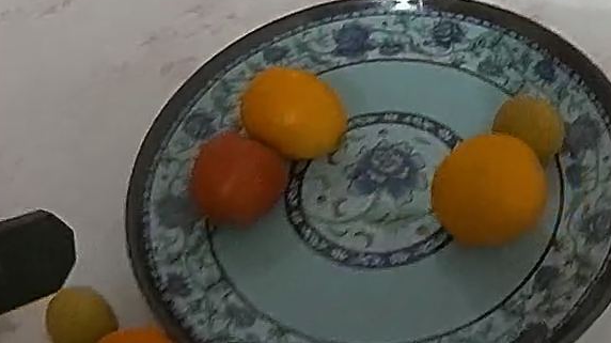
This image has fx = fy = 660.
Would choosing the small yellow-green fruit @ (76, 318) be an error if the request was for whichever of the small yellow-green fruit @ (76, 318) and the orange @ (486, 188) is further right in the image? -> Yes
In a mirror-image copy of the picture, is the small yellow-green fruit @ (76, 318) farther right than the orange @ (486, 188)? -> Yes
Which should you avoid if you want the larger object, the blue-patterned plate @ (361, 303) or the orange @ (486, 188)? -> The orange
